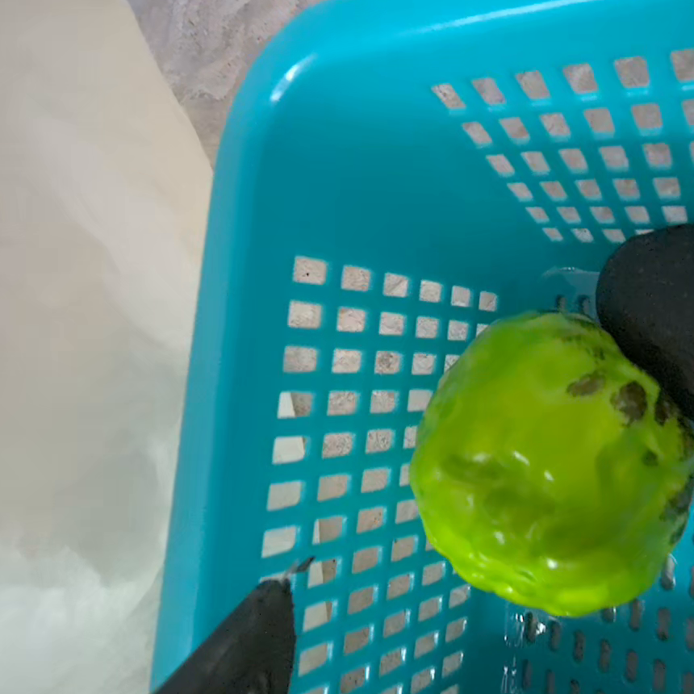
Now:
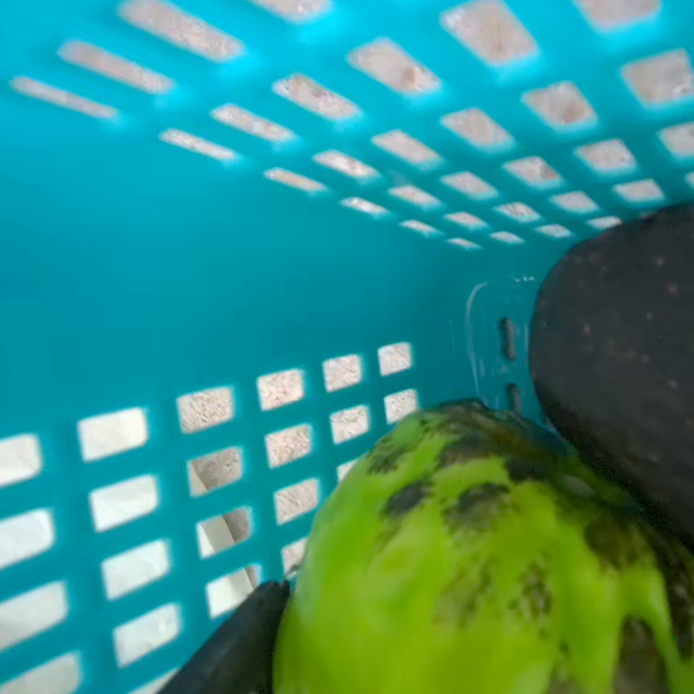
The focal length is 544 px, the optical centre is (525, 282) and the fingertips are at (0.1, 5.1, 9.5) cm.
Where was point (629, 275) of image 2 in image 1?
[666, 248]
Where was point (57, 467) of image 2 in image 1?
[330, 285]
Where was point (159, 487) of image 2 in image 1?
[366, 315]
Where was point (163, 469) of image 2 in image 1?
[370, 306]
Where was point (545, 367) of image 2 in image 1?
[612, 292]
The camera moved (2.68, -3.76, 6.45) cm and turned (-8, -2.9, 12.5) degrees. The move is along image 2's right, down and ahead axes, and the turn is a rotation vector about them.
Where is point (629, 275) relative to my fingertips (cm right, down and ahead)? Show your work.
Same point in image 1: (666, 248)
Lens distortion: small
With the camera's turn undone = (666, 248) rotated by (8, 2.9, -12.5) degrees = (680, 136)
Parallax in y = 136 - 275 = -139 px
Pixels from centre = 136 - 282 = -146 px
Depth = (focal length · move down - pixels from centre · move ahead) / parallax = (544 · (-3.76) - (-146) · 6.45) / (-139) = (-2045.44 - (-941.7)) / (-139) = -1103.74 / (-139) = 7.9 cm
Right of the camera = (x - centre x) · depth / focal length = (629 - 525) · 7.9 / 544 = 1.5 cm
Down from the camera = (y - centre y) · depth / focal length = (275 - 282) · 7.9 / 544 = -0.1 cm
From the fingertips = (right, down, depth) - fingertips = (1.5, -0.1, 7.9) - (0.1, 5.1, 9.5) = (1.4, -5.2, -1.6) cm
Would the fingertips close on that exact spot? no
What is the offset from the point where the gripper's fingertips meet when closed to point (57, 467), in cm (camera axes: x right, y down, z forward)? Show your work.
Same point in image 1: (330, 285)
Lens distortion: small
With the camera's turn undone = (330, 285) rotated by (8, 2.9, -12.5) degrees = (357, 249)
Parallax in x = 357 - 57 = 300 px
Pixels from centre = 357 - 525 = -168 px
Depth = (focal length · move right - pixels from centre · move ahead) / parallax = (544 · 2.68 - (-168) · 6.45) / 300 = (1457.92 - (-1083.6)) / 300 = 2541.52 / 300 = 8.5 cm
Right of the camera ≈ -7.3 cm
Down from the camera ≈ 2.7 cm
From the fingertips = (right, down, depth) - fingertips = (-7.3, 2.7, 8.5) - (0.1, 5.1, 9.5) = (-7.4, -2.4, -1.0) cm
Would the fingertips close on that exact spot? no
